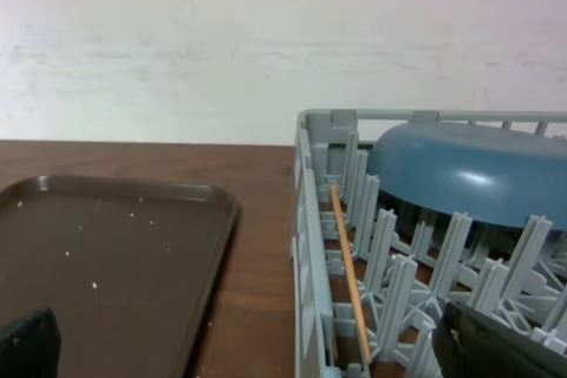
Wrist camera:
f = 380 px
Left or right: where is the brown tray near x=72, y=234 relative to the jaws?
left
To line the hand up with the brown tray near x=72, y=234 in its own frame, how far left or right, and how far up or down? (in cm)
left 18.6 cm; down 13.8 cm
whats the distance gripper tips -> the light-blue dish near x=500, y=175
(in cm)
27.8 cm
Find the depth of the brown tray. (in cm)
41.7 cm
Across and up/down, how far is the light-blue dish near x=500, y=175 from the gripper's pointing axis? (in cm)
right 19.3 cm; down 3.2 cm
